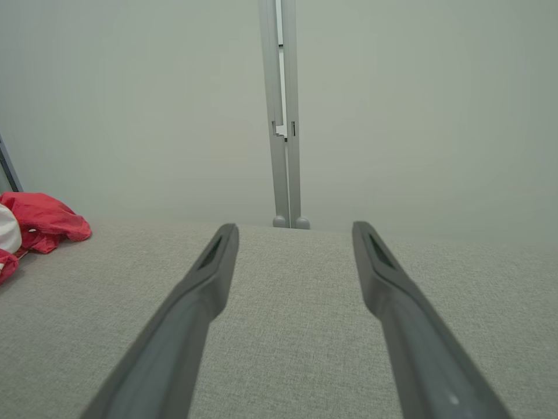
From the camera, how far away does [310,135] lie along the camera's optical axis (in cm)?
71.8

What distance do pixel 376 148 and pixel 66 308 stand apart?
0.65m

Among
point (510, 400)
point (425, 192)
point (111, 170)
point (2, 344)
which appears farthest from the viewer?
point (111, 170)

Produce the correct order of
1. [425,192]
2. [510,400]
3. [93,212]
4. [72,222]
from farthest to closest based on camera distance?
[93,212], [425,192], [72,222], [510,400]

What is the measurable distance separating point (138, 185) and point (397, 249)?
0.81 metres

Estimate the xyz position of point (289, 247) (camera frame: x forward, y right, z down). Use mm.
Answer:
(433, 16, 57)

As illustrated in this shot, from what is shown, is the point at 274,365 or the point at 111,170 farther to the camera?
the point at 111,170

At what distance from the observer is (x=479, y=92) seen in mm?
581

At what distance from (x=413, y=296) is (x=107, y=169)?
3.451 ft

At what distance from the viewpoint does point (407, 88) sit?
2.019 feet

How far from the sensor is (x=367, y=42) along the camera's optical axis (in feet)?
1.97

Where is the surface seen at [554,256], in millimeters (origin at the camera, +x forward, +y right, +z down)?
(381, 386, 66)

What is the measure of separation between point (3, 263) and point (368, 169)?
2.306ft

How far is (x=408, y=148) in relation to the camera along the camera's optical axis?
665 mm

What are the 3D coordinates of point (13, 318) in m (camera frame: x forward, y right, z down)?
(0.326, -0.307, 0.125)

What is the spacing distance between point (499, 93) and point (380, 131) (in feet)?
0.80

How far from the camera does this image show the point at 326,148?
0.72 m

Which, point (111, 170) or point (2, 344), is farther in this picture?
point (111, 170)

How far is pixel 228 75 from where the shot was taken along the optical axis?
0.71 metres

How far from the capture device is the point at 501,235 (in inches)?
26.79

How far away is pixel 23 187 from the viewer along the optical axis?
1.07 metres

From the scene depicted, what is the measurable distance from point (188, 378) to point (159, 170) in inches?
35.32

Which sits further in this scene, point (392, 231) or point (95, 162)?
point (95, 162)
